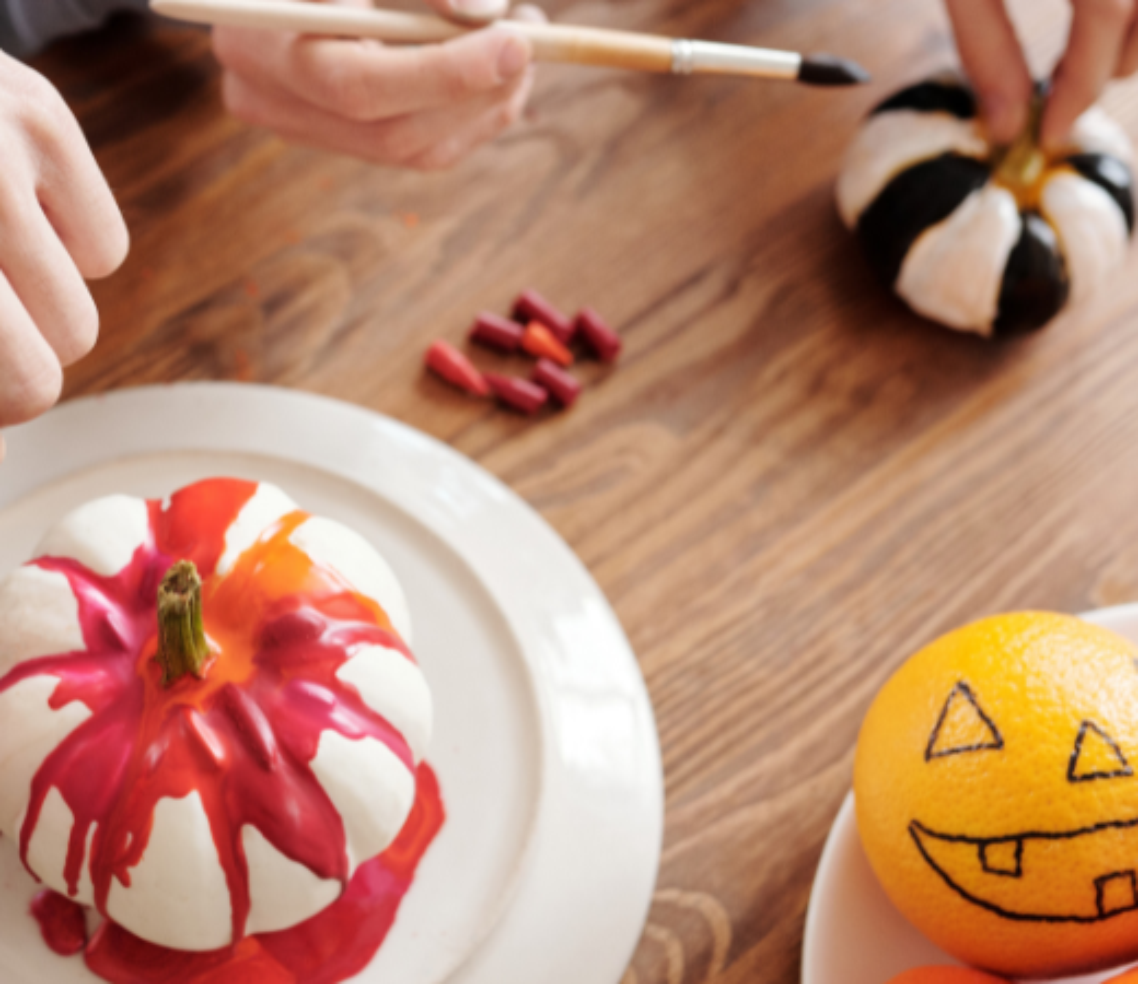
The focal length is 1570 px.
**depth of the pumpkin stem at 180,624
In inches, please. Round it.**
about 12 inches

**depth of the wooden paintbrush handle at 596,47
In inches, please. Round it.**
about 16 inches

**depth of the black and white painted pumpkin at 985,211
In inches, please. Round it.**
about 17 inches

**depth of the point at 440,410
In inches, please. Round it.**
about 17 inches

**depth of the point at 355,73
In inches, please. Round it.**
about 16 inches

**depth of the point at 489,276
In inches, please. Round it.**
about 18 inches

